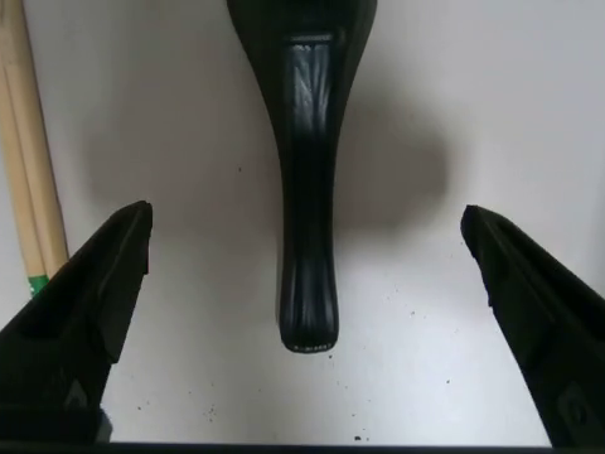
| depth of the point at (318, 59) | 0.120 m |
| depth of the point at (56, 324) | 0.077 m |
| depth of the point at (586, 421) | 0.078 m |
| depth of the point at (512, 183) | 0.161 m |
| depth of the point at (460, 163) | 0.156 m |
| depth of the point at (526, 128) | 0.156 m |
